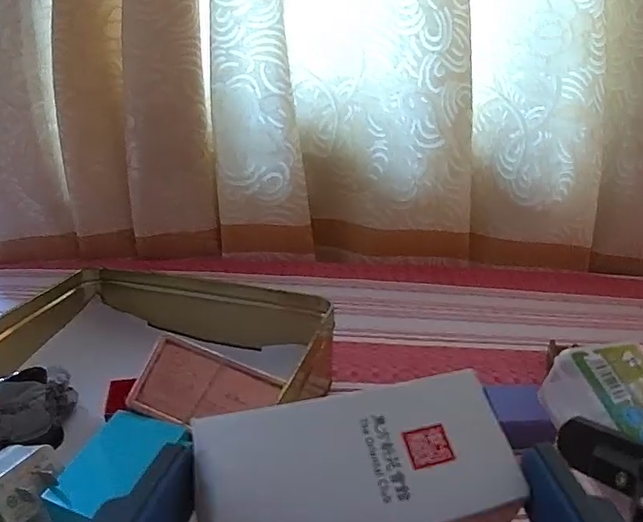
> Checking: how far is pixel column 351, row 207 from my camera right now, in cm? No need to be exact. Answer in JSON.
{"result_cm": 49}
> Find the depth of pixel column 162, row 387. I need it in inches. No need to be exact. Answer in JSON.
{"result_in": 8}
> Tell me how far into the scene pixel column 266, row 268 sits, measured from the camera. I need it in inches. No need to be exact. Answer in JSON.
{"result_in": 19}
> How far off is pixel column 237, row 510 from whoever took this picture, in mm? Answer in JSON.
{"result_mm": 97}
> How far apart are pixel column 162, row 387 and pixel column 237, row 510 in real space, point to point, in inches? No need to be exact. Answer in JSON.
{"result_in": 5}
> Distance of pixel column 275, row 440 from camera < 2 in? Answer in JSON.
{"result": false}
